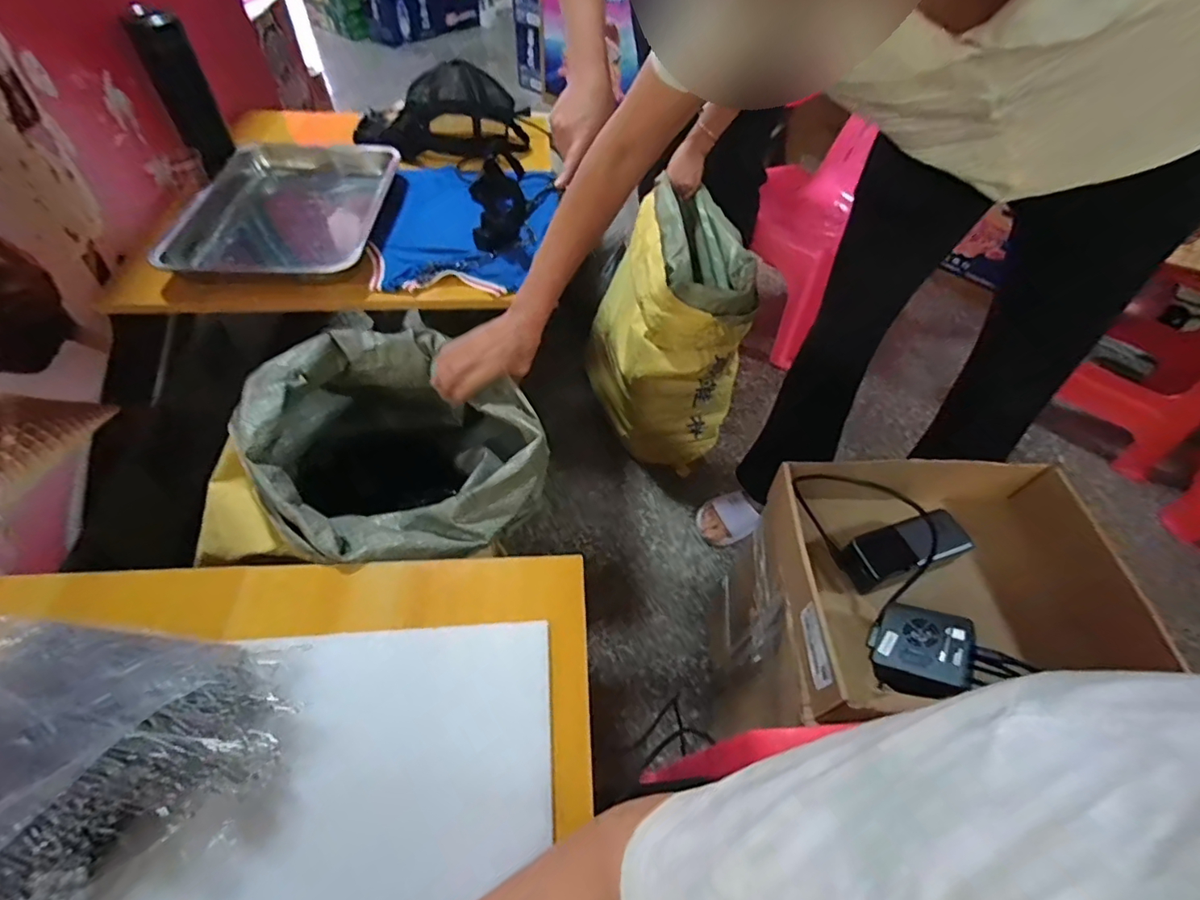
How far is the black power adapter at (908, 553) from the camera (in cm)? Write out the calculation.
Edges: (842, 572), (962, 528)
Physical size ≈ 15.8 cm
Size in the image = √((962 - 842)² + (572 - 528)²) = 128 px
Focal length ≈ 530 px
Distance = focal length × physical size / size in the image = 530 × 15.8 / 128 = 65.4 cm
